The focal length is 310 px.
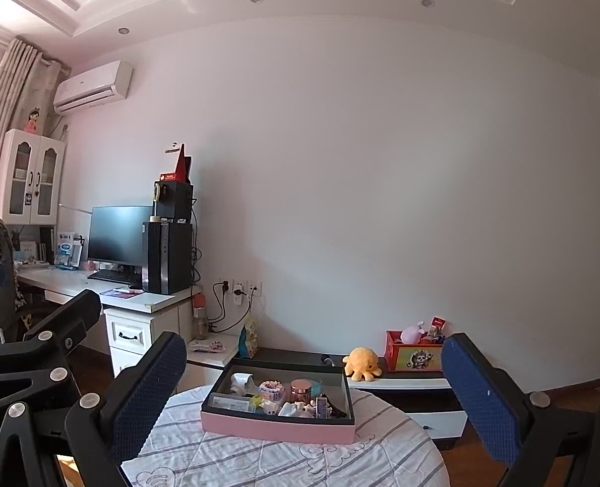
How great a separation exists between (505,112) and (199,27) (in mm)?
2247

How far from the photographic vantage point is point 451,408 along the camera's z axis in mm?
1217

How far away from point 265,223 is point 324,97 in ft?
2.750

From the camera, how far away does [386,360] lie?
1.556 metres

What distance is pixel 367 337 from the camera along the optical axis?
1651 millimetres

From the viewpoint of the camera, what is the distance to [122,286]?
1.504m

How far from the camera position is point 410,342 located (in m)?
1.450

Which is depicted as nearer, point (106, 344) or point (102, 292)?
point (102, 292)

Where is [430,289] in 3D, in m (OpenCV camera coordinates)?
(0.738, 0.257, 1.609)

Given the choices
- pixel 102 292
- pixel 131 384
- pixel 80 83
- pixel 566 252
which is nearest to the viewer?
pixel 131 384

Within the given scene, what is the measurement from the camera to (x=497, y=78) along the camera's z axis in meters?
1.534

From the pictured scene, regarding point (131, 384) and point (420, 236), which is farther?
point (420, 236)

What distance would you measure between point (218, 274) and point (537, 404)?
1.780 metres

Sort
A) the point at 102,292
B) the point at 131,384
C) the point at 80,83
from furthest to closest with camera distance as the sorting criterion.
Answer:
the point at 80,83 → the point at 102,292 → the point at 131,384

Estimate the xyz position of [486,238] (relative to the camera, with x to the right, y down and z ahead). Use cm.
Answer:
(110.1, -3.7, 156.8)

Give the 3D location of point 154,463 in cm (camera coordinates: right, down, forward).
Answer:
(-23.5, 34.7, 35.1)

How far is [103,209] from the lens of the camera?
1688 millimetres

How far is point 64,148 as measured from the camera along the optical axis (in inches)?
77.08

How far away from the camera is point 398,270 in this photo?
163.2 cm

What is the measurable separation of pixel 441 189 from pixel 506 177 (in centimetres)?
47.8

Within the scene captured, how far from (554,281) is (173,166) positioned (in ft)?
8.056

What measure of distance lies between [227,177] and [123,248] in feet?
2.571

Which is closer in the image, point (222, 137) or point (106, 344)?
point (222, 137)
